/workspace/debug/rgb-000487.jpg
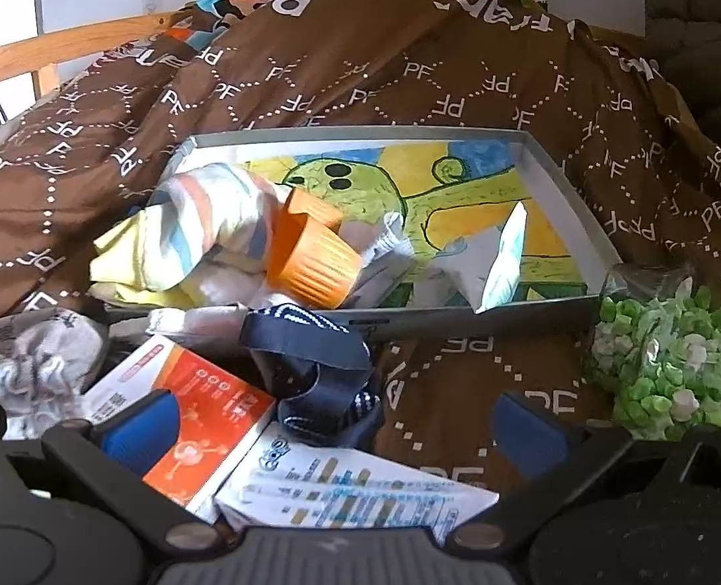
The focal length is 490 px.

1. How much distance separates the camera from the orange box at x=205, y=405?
21.4 cm
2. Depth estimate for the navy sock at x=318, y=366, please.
22.7 cm
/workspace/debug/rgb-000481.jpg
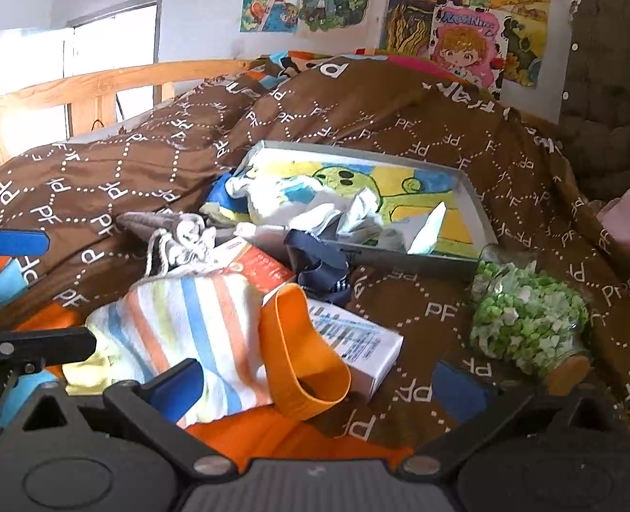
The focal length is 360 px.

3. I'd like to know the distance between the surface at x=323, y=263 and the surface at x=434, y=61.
99.1 cm
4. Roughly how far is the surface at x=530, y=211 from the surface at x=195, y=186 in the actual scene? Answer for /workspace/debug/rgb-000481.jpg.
53.1 cm
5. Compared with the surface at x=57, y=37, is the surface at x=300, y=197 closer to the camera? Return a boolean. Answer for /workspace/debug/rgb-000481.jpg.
True
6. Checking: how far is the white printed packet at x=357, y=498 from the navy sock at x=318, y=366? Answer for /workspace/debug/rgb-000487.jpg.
6.4 cm
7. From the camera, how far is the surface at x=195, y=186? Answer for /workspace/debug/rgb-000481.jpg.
47.8 cm
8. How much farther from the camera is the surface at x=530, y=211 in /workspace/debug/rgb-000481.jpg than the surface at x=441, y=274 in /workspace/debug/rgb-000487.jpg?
21.9 cm
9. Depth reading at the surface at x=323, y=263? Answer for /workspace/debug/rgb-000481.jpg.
32.8 cm
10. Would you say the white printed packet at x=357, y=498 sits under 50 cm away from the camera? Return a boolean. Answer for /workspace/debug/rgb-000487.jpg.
True
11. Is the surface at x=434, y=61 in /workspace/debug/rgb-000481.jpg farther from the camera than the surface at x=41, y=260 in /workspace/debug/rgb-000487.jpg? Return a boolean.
True
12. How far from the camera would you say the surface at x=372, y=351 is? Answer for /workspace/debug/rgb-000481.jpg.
27.1 cm
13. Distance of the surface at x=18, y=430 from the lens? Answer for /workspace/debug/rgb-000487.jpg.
16.2 cm
